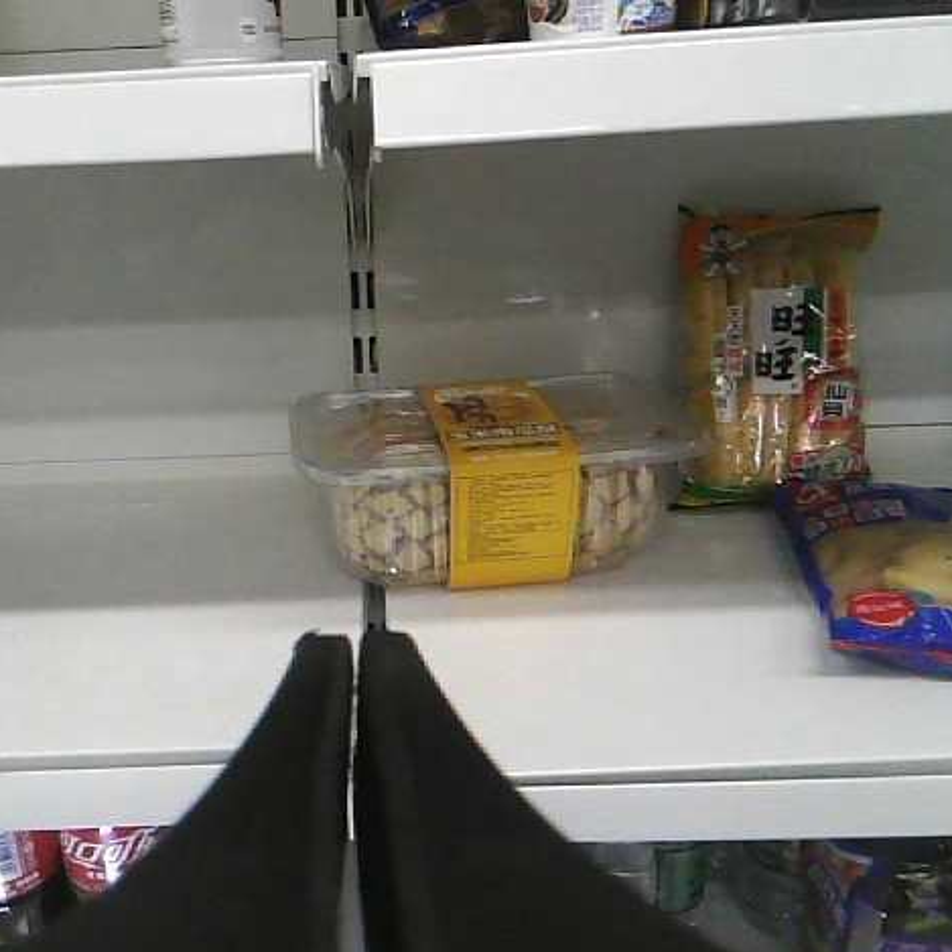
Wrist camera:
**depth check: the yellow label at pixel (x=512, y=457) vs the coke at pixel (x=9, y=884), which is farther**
the coke

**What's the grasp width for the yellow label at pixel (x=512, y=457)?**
7.0 centimetres

